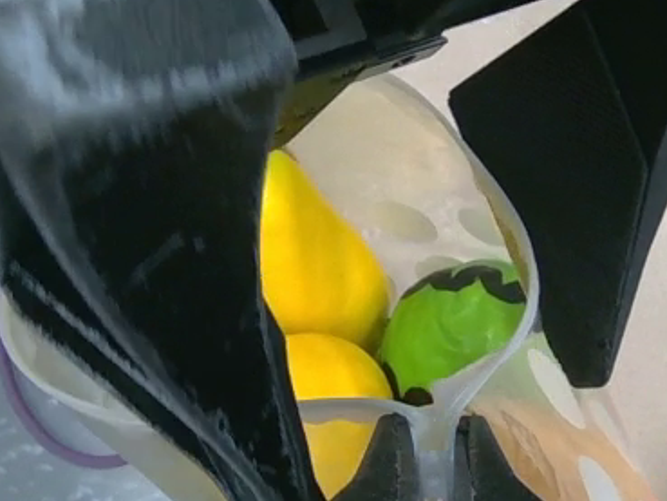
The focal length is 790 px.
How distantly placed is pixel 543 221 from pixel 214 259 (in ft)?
0.305

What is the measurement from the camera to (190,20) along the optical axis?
64 mm

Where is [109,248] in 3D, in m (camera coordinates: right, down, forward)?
(-0.021, 0.000, 0.078)

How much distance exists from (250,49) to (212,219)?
2.3 centimetres

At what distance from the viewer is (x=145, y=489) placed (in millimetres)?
442

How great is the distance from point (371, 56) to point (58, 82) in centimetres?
7.3

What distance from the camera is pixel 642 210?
13.9 cm

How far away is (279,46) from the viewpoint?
67 millimetres

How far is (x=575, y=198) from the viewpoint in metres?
0.152

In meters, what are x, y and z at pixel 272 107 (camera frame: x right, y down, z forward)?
(-0.005, -0.013, 0.073)

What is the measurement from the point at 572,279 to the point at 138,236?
4.23 inches

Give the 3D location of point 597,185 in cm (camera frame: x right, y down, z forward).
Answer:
(5.1, -1.2, 14.6)

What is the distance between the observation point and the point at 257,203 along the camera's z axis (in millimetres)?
87

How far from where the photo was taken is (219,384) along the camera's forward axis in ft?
0.348

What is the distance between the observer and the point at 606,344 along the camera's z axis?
159 millimetres

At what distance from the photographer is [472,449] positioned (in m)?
0.115

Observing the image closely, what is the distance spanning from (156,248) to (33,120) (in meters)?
0.025
